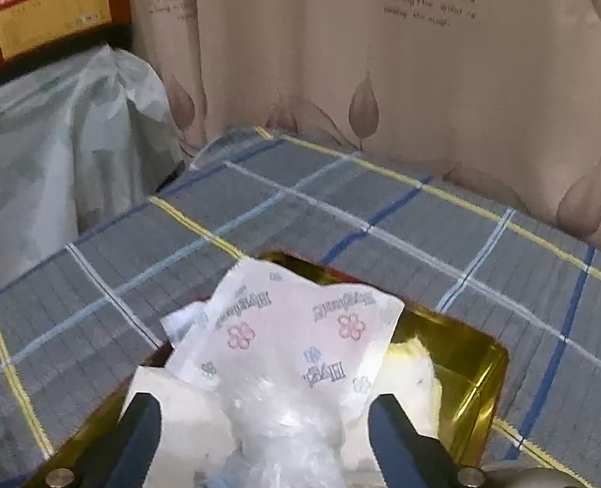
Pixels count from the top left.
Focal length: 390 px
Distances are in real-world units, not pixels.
**How long would a straight line from the point at (466, 29) to the point at (334, 354) be?**
0.348m

**Depth to the point at (206, 116), please.**
0.542m

**farther from camera: the point at (473, 143) or the point at (194, 318)?**
the point at (473, 143)

**For this image, determine the depth of the point at (466, 29).**
0.326m

